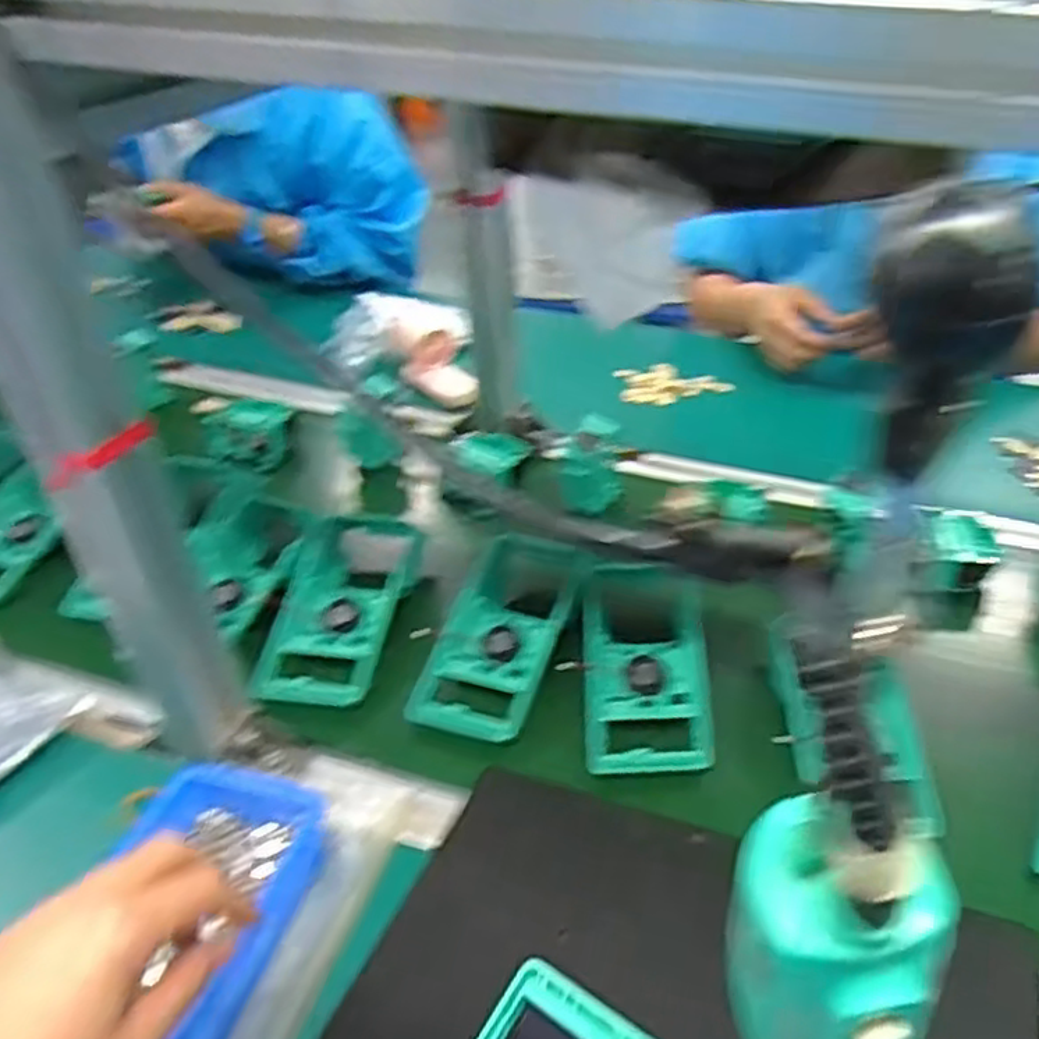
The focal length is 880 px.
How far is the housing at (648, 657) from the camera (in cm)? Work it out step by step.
Edge pixels: (645, 565), (649, 776)
True span ≈ 15.8 cm
Span in pixels = √((649 - 645)² + (776 - 565)²) = 211 px
Depth = focal length × true span / span in pixels = 880 × 15.8 / 211 = 65.9 cm
